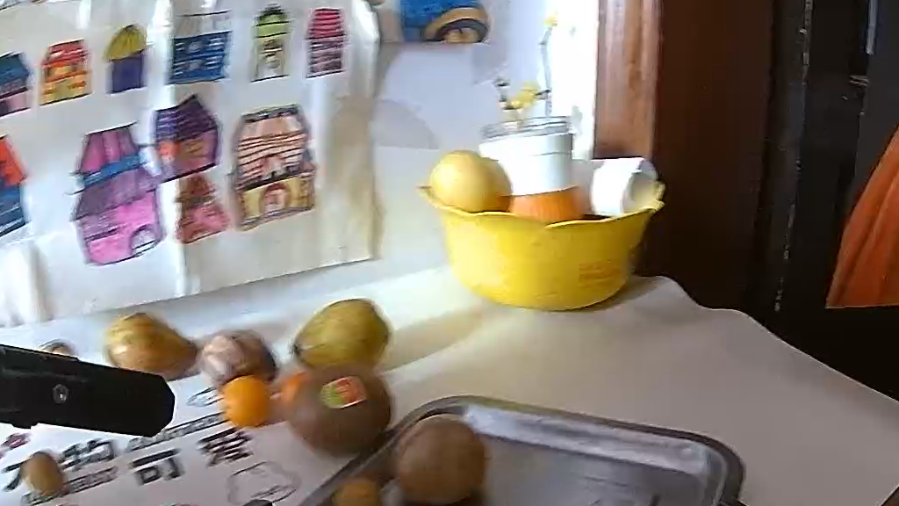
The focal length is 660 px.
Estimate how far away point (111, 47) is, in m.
0.406
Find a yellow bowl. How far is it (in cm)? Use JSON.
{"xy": [514, 260], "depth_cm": 52.7}
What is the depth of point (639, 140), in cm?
60.9
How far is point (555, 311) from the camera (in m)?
0.574
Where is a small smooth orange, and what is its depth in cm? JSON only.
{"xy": [246, 399], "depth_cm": 39.7}
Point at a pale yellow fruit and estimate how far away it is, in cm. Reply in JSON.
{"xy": [465, 180], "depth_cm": 51.1}
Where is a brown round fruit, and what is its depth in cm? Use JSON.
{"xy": [441, 458], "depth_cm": 33.0}
